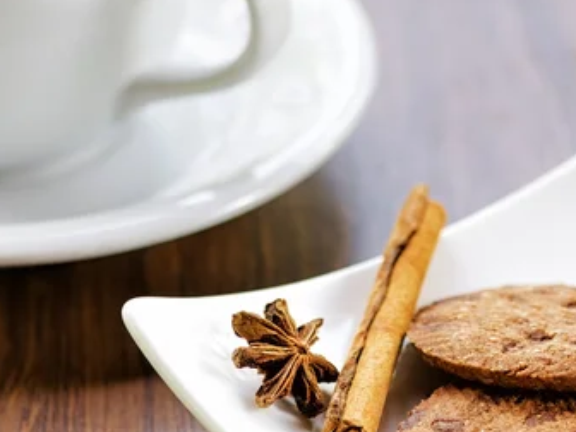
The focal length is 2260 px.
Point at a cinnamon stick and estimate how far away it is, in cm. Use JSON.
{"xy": [381, 330], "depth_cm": 50.3}
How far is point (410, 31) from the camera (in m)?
0.694
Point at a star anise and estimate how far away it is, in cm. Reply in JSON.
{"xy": [283, 357], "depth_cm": 48.5}
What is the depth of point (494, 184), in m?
0.611
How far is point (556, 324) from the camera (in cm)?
49.6
